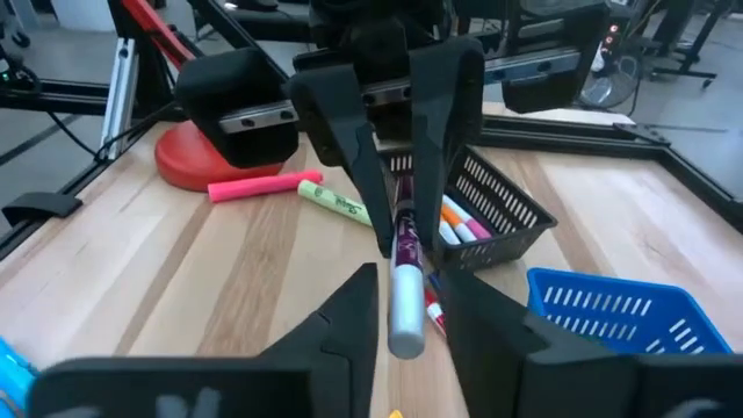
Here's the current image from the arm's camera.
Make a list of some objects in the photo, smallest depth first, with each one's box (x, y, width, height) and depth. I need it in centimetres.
- blue plastic basket: [527, 268, 204, 86]; 27.4 cm
- black plastic basket: [380, 146, 177, 125]; 35.8 cm
- pink marker: [443, 195, 49, 44]; 36.6 cm

